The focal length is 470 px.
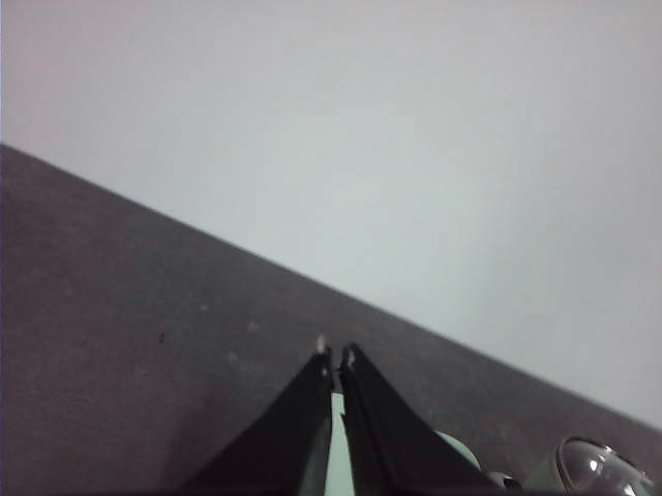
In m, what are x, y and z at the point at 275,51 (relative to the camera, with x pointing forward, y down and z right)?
(0.625, -0.262, -0.084)

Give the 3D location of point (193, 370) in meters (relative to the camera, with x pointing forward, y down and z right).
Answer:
(0.470, 0.122, -0.144)

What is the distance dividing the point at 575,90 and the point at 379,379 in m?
0.70

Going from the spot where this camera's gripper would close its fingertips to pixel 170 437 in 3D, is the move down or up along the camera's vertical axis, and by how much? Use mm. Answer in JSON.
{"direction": "down", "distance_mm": 128}

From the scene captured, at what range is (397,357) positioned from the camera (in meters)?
0.70

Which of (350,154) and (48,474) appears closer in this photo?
(48,474)

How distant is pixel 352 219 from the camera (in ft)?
2.42

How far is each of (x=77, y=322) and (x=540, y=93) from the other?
2.135ft

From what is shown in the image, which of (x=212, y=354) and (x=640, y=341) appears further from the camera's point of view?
(x=640, y=341)

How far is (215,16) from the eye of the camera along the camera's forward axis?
60.2cm

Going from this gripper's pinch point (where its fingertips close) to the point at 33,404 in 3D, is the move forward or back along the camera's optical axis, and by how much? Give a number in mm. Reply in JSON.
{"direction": "forward", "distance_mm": 234}

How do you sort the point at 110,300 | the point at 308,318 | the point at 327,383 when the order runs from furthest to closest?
the point at 308,318 > the point at 110,300 > the point at 327,383

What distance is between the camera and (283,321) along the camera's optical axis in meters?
0.62

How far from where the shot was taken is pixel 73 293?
0.48 meters

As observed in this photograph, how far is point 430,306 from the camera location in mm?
822

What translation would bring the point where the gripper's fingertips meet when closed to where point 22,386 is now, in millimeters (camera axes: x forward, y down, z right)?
(242, 78, -246)

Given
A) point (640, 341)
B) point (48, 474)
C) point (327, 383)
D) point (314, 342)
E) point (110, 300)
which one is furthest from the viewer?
point (640, 341)

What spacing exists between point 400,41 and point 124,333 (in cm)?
49.4

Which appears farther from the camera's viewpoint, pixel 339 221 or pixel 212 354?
pixel 339 221

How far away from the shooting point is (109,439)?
365 millimetres

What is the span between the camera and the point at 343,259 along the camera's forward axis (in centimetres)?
76.9

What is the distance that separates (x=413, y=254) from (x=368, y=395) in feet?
2.24

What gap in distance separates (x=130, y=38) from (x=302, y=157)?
266 mm

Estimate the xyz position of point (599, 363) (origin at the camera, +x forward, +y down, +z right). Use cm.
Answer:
(90.9, 22.1, 50.1)

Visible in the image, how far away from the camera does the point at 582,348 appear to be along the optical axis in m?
0.89

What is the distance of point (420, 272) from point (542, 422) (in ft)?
1.00

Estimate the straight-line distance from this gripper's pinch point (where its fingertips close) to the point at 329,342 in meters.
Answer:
0.52
